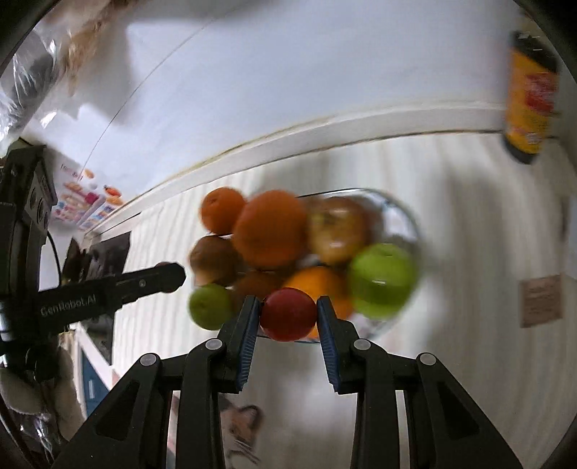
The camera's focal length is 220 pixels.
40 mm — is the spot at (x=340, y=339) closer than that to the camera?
Nope
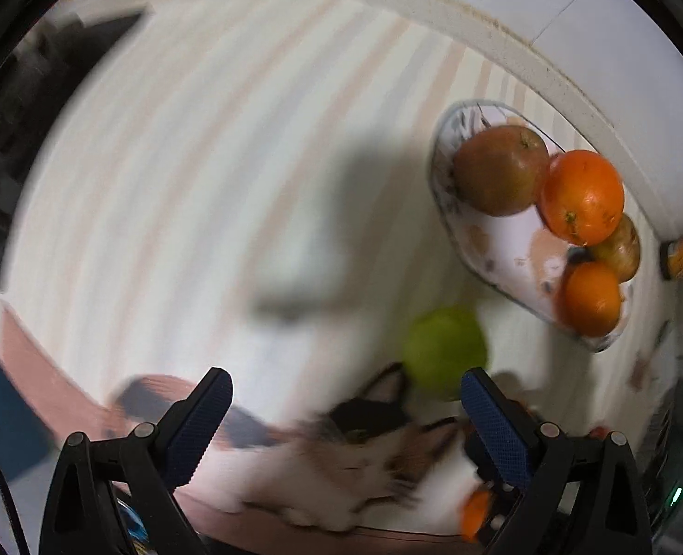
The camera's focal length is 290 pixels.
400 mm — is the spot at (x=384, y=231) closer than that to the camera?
Yep
